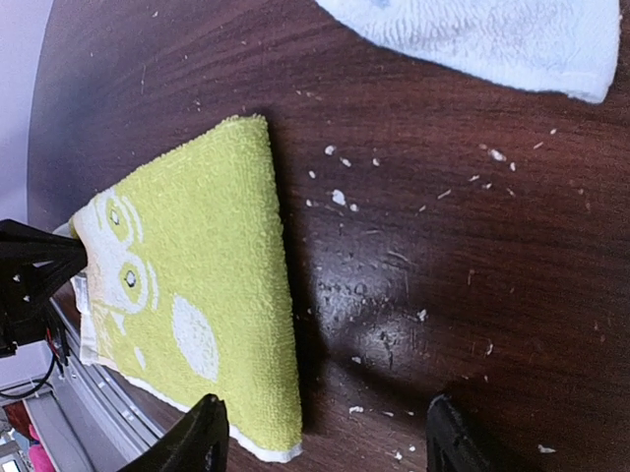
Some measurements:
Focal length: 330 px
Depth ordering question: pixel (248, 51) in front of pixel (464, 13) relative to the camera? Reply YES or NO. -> NO.
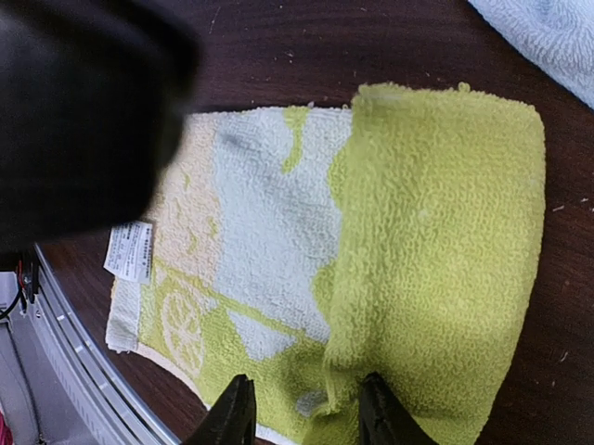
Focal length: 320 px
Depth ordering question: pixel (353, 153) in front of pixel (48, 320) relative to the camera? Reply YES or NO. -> YES.
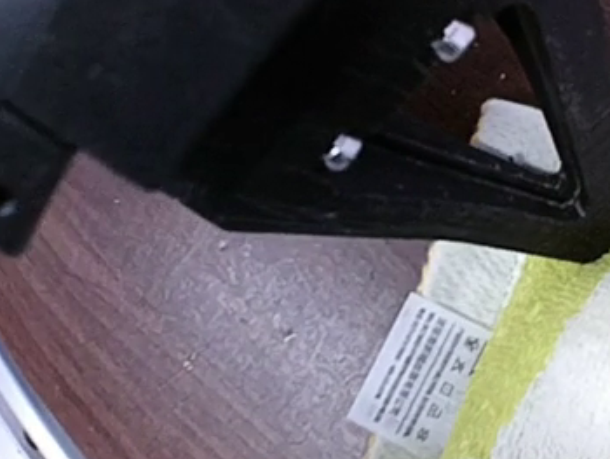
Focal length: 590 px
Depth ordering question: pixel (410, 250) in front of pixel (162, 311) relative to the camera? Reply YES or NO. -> YES.
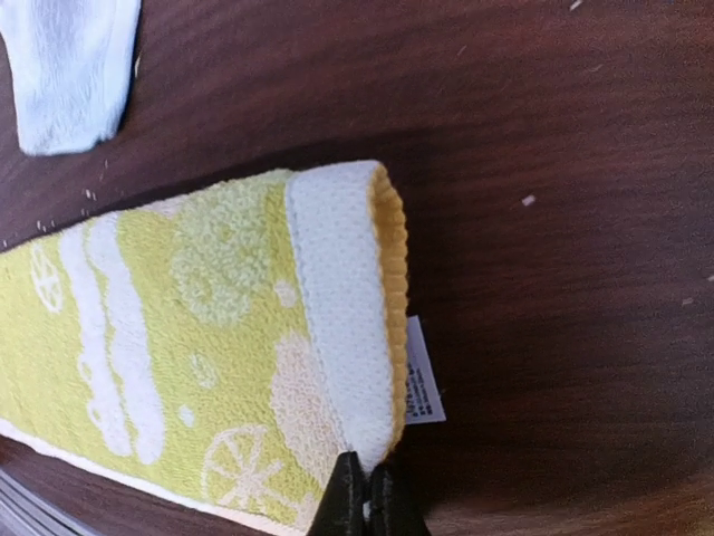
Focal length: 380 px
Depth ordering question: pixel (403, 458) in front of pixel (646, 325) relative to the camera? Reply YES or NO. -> NO.
